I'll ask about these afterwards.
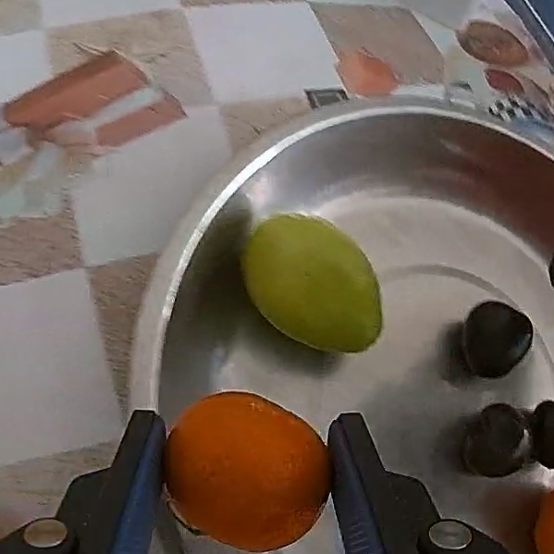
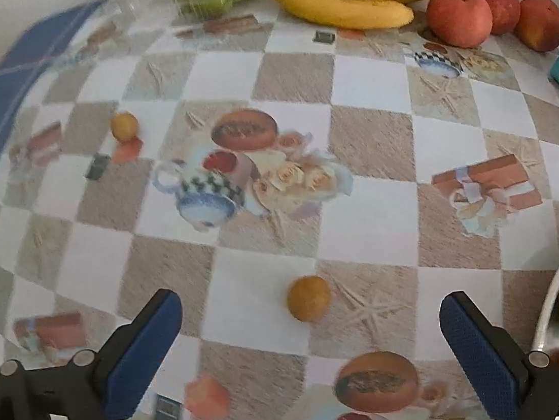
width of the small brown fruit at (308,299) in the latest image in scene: 2.4 centimeters
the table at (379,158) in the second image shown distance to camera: 22.0 centimeters
